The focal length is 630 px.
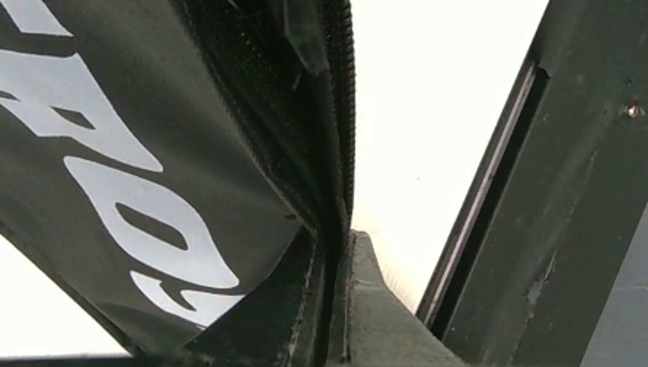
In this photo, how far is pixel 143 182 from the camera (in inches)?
6.47

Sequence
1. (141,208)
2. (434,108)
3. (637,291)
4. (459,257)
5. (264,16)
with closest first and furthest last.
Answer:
(264,16) → (141,208) → (434,108) → (459,257) → (637,291)

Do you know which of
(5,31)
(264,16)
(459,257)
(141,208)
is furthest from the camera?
(459,257)

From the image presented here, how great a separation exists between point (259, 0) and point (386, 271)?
0.27m

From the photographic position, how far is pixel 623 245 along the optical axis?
0.44 metres

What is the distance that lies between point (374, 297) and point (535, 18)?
12.36 inches

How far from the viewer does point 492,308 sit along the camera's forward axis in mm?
399

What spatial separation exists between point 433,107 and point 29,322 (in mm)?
223

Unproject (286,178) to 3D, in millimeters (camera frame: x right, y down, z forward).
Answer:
(-6, -1, 111)

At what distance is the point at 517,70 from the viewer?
36.8cm

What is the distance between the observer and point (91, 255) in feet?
0.77

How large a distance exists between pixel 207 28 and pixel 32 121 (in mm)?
99

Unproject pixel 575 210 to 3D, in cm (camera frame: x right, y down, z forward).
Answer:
(16.9, 1.8, 41.3)

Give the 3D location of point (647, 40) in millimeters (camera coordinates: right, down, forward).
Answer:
(218, -96, 408)

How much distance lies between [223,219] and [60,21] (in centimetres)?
5.6

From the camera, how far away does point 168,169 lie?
0.15 m

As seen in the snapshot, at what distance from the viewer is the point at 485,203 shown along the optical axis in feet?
1.25

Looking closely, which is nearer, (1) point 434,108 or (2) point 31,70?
(2) point 31,70

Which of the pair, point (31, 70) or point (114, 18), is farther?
point (31, 70)

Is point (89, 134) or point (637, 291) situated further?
point (637, 291)

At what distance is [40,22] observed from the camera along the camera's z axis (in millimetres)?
133

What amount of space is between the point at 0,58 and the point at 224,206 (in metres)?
0.07

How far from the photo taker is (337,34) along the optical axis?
10.1 centimetres
